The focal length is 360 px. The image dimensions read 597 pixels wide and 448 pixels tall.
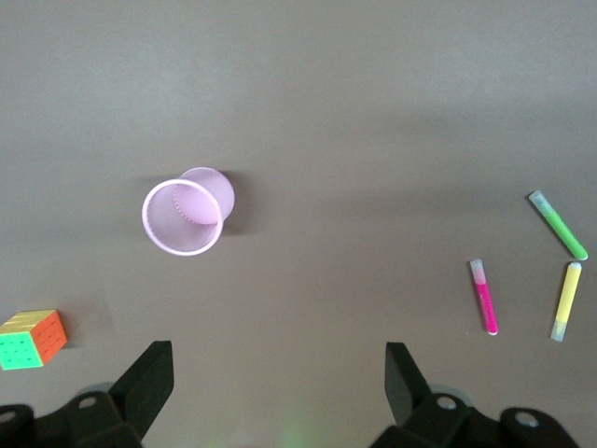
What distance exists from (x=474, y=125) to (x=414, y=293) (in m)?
0.251

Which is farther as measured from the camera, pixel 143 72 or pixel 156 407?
pixel 143 72

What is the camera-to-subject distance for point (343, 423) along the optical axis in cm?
62.9

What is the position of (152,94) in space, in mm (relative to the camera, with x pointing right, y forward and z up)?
(-187, 451, 167)

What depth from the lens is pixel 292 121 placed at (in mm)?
463

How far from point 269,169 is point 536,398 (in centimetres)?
59.3

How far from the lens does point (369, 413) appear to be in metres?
0.622

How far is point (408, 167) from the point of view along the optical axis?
48.3 cm

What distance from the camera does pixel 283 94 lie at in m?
0.452

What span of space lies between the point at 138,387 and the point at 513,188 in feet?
1.703

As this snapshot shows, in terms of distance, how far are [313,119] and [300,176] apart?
77 mm

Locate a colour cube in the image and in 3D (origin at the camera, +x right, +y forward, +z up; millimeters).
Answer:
(33, 338), at (-378, 506, -156)

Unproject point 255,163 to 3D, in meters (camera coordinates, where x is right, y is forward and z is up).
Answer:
(-0.061, 0.480, 0.085)

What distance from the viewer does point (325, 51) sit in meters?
0.436

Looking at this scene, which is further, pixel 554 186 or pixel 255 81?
pixel 554 186

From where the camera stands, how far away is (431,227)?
1.675 feet

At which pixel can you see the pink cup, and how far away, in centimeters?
[184,216], 49.6 centimeters

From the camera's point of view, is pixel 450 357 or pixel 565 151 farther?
pixel 450 357

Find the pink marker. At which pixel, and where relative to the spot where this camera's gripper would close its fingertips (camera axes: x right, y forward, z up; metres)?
(483, 297), offset (0.284, 0.374, -0.042)

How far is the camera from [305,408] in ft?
2.026
